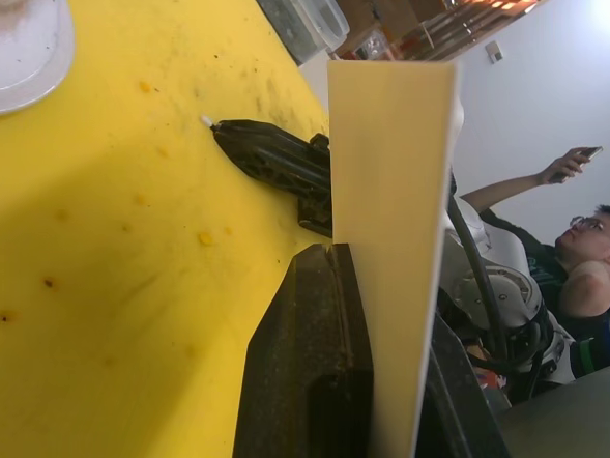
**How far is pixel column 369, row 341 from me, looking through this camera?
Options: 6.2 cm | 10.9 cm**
6.2 cm

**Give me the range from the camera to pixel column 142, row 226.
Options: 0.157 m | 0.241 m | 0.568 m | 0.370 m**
0.157 m

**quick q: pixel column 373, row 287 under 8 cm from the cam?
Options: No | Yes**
Yes

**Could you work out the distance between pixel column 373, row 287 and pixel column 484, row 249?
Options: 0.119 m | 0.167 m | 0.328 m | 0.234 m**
0.234 m

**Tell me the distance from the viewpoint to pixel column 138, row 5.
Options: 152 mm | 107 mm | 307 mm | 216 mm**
216 mm

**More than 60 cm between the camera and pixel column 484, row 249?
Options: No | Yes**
No

